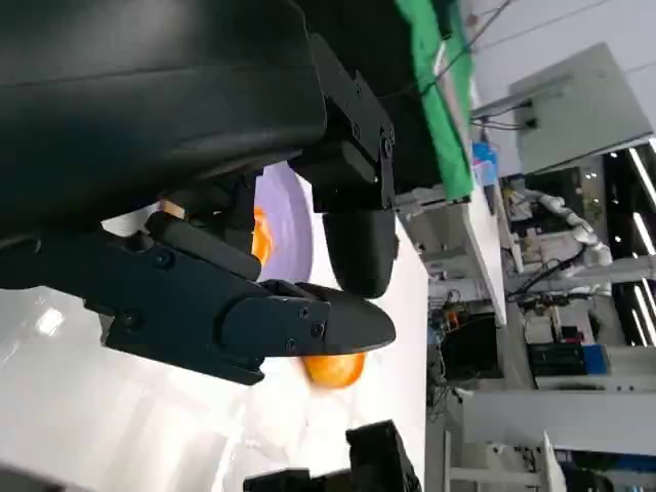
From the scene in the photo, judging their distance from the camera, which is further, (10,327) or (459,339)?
(459,339)

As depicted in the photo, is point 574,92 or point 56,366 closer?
point 56,366

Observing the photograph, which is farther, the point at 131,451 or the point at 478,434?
the point at 478,434

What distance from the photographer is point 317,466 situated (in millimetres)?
410

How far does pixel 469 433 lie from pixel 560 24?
2599 millimetres

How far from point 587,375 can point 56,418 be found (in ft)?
18.260

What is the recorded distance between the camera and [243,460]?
324 mm

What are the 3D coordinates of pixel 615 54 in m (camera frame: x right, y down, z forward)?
(1.257, -0.863, 1.778)

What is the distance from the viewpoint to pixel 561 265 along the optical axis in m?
2.172

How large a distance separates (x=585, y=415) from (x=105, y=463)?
3.000 m

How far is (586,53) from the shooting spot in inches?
52.66

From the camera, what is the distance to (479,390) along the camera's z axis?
10.051 feet

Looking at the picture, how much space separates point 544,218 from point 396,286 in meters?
2.269

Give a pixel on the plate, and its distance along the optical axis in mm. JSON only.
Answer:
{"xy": [290, 220], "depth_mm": 434}

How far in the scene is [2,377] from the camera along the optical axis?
197mm

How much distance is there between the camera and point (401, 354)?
679 mm

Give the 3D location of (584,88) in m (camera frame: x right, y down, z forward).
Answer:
(0.807, -0.513, 1.283)

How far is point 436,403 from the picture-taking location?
8.875 ft
